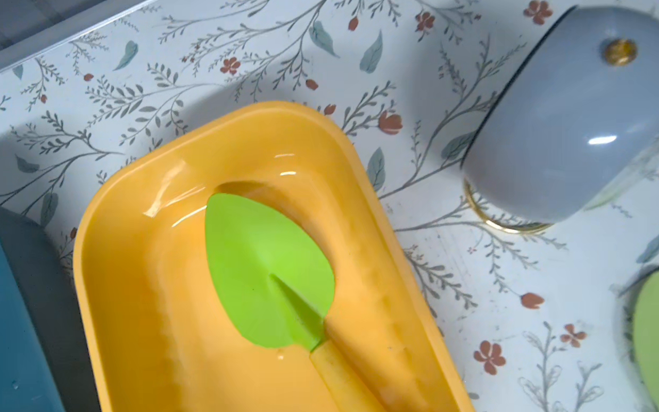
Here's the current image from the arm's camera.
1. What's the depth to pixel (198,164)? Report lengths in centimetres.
It's 21.2 centimetres away.
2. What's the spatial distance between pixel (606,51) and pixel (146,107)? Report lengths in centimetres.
Somewhere around 27.6 centimetres.
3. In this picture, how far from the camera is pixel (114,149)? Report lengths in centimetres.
The depth is 26.6 centimetres.
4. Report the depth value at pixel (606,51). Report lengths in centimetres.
Somewhere near 15.5 centimetres.
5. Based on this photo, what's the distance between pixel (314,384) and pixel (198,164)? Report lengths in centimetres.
14.5 centimetres
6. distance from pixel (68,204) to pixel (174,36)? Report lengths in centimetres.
~15.2 centimetres
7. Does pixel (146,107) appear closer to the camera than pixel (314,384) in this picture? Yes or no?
No.
